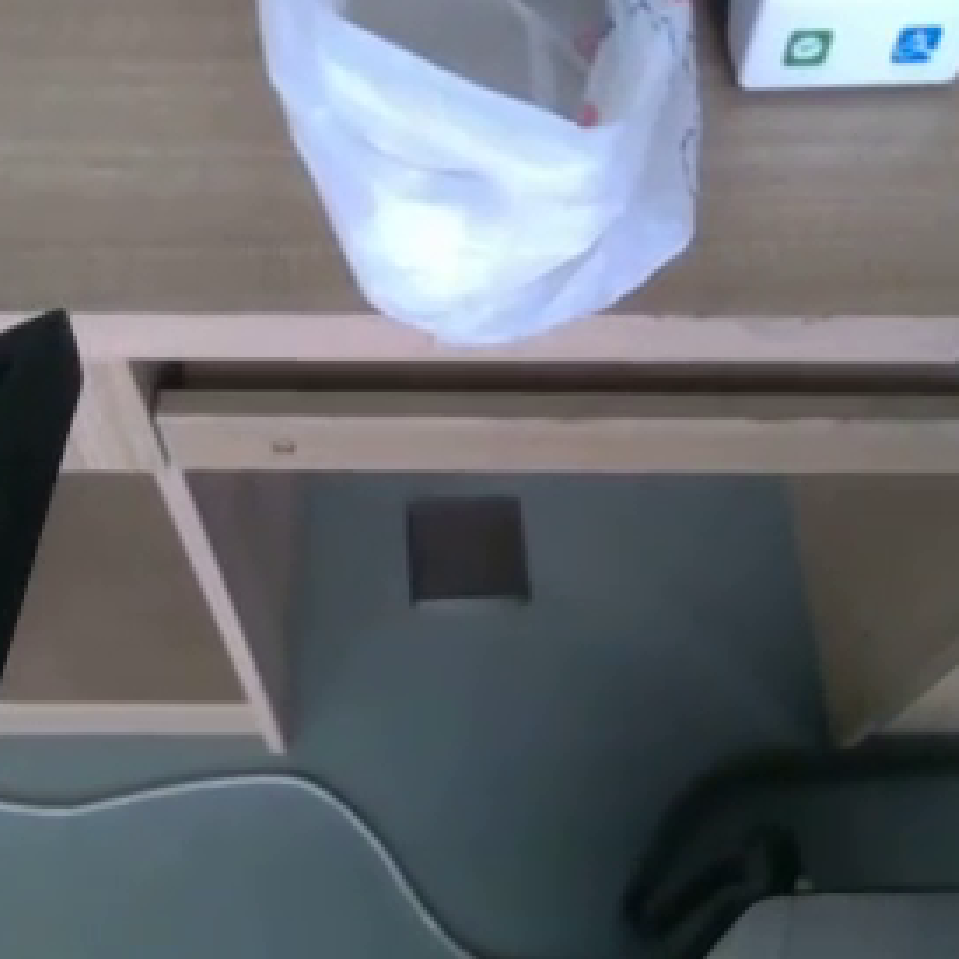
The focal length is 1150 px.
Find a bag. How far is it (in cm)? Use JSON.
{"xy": [491, 110], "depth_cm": 31.8}
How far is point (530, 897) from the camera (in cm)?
95.8
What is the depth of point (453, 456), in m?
0.54
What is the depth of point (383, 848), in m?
0.98
